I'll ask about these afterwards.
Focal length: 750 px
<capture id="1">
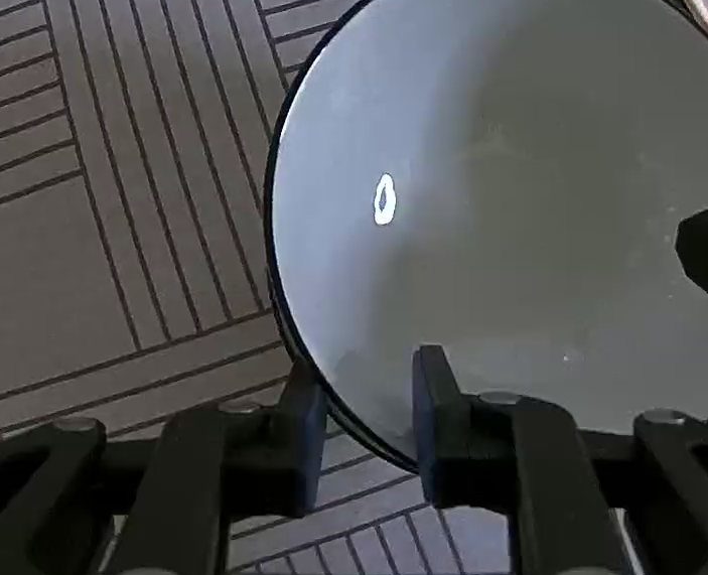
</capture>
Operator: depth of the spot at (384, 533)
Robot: 9.1 in
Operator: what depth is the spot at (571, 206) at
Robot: 7.0 in
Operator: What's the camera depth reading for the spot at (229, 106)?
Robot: 9.2 in
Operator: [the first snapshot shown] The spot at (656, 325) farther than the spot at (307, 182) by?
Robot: 1.0 in
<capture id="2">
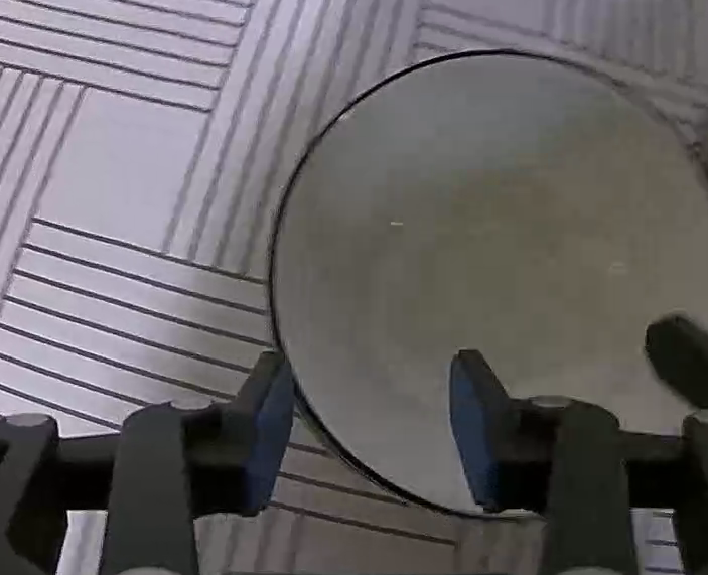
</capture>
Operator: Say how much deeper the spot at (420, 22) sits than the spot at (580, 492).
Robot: 8.9 in
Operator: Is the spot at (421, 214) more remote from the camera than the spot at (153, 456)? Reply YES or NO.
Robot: YES
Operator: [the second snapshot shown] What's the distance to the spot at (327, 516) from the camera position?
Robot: 9.8 in
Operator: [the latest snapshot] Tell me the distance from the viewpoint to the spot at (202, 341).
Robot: 10.3 in
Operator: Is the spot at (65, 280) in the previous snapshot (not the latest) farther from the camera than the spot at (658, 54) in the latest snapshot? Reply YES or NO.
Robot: NO
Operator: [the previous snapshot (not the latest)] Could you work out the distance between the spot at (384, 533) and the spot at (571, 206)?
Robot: 4.8 in
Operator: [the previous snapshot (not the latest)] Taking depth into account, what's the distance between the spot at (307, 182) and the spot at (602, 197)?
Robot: 3.0 in
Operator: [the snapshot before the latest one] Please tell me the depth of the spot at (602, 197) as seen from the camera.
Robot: 6.9 in
